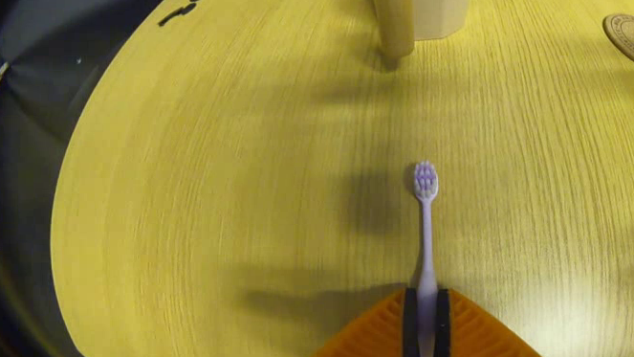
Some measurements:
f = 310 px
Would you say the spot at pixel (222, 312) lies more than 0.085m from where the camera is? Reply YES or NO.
YES
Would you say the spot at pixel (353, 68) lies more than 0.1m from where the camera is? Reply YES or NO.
YES
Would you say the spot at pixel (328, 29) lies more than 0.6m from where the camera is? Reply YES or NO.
NO
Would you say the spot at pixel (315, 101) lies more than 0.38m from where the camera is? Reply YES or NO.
NO
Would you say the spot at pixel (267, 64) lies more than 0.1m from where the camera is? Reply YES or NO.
YES
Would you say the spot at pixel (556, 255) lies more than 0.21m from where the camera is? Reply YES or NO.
NO
